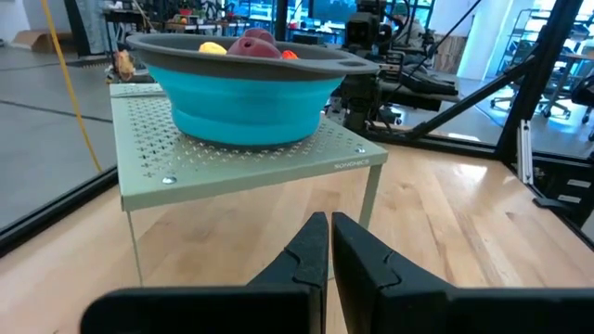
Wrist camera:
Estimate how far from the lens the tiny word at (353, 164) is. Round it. 28cm
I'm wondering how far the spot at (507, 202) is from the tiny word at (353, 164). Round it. 43cm
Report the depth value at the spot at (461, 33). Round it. 436cm
